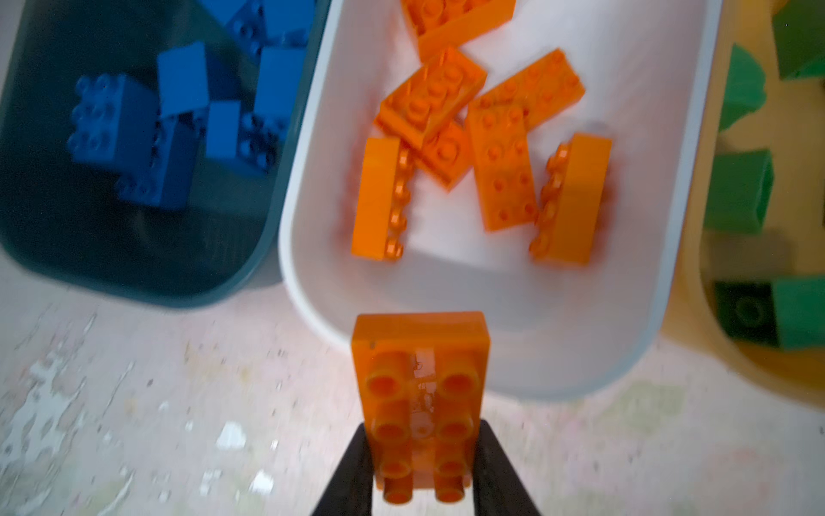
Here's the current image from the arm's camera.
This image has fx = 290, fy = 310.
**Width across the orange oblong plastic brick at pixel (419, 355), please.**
3.0 cm.

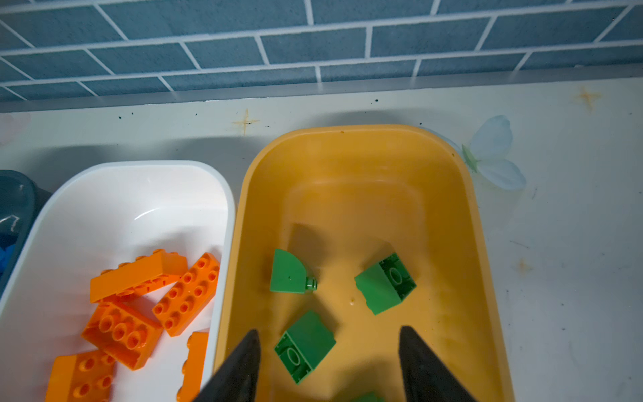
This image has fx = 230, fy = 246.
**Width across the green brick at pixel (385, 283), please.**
4.2 cm.

